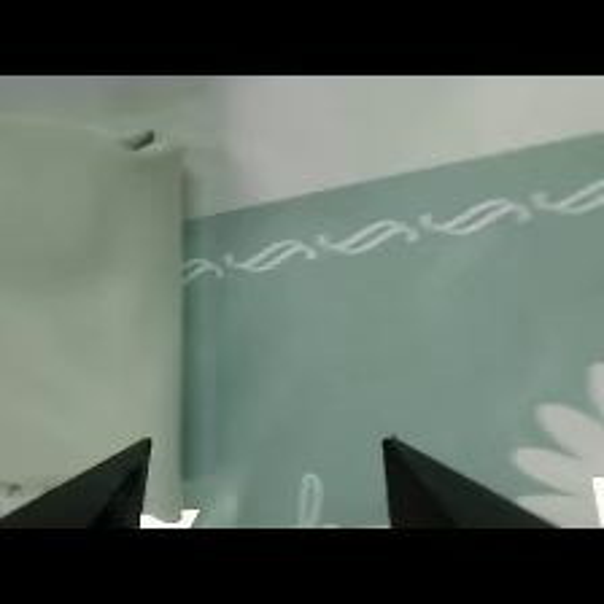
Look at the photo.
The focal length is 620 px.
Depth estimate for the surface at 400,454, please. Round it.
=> 18 cm
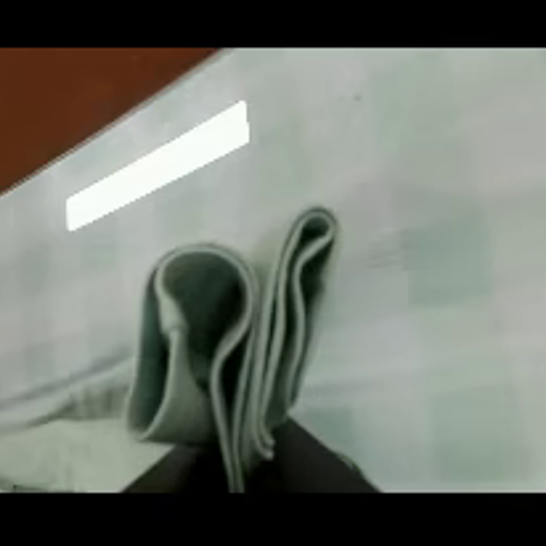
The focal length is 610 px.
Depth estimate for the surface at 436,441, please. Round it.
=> 27 cm
